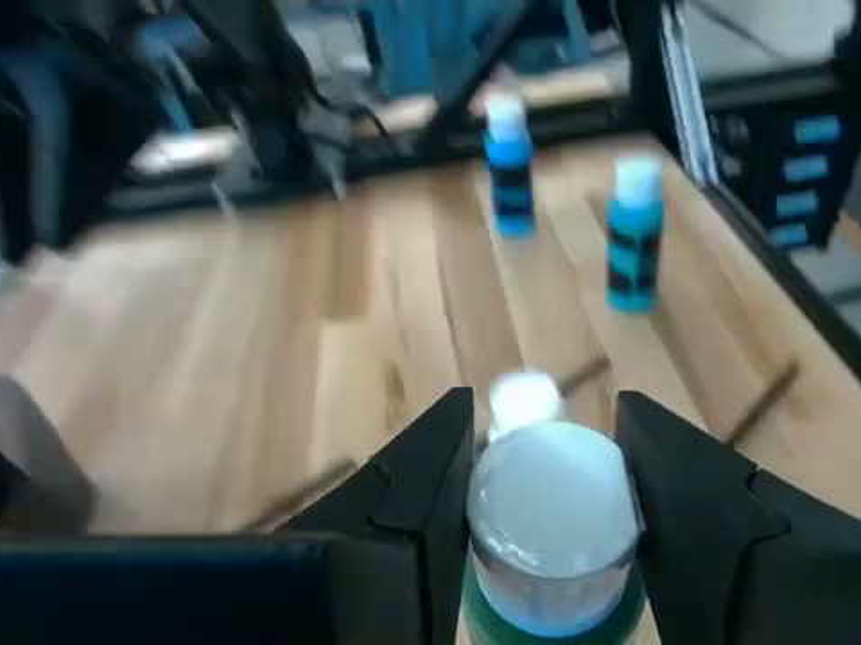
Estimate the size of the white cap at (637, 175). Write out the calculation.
Real size ≈ 2.9 cm
Edges: (637, 154), (637, 205)
Apparent size = 205 - 154 = 51 px
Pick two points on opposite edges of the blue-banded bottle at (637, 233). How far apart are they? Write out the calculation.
Real size ≈ 3.1 cm
Edges: (608, 233), (660, 233)
Apparent size = 660 - 608 = 52 px
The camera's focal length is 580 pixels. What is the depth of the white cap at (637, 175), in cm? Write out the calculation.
Distance from the camera = focal length × real size / apparent size = 580 × 2.9 / 51 = 33.0 cm
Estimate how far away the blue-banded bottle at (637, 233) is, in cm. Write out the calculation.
Distance from the camera = focal length × real size / apparent size = 580 × 3.1 / 52 = 34.6 cm
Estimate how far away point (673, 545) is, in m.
0.08
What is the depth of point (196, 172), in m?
0.58
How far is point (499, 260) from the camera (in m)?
0.45
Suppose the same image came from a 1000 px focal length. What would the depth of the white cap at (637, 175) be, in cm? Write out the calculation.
Distance from the camera = focal length × real size / apparent size = 1000 × 2.9 / 51 = 56.9 cm
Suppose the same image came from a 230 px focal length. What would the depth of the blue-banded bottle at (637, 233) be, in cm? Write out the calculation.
Distance from the camera = focal length × real size / apparent size = 230 × 3.1 / 52 = 13.7 cm
